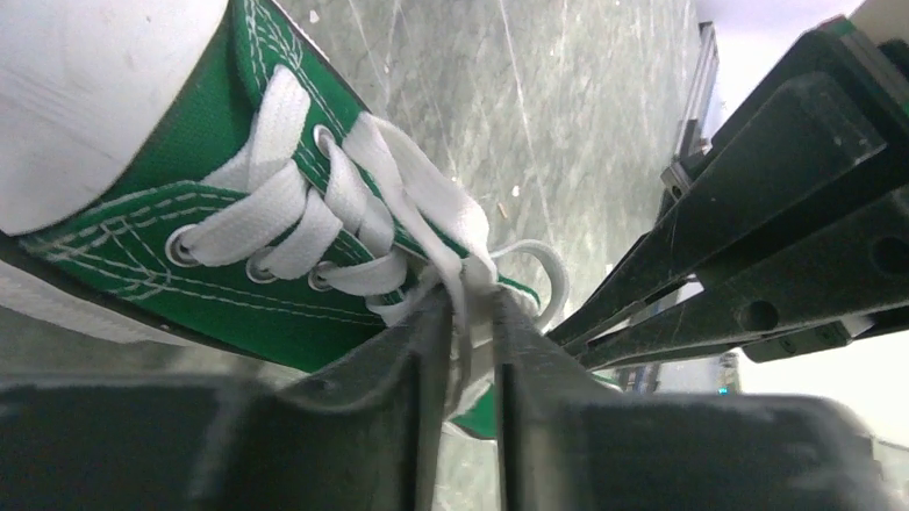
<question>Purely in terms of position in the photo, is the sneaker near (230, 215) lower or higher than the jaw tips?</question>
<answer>higher</answer>
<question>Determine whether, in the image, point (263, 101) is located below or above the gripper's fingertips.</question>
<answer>above</answer>
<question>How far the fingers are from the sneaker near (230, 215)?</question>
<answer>approximately 7.1 cm</answer>
